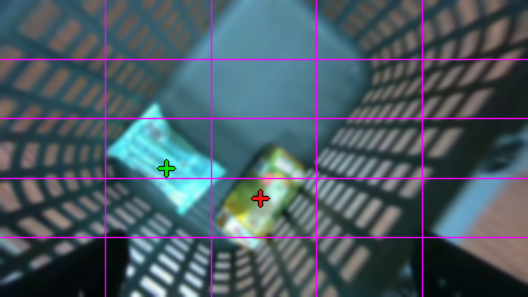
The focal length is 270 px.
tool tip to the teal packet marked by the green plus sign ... 28.5 centimeters
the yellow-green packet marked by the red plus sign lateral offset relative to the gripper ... left: 0.6 centimeters
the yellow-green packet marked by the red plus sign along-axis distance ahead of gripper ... 20.4 centimeters
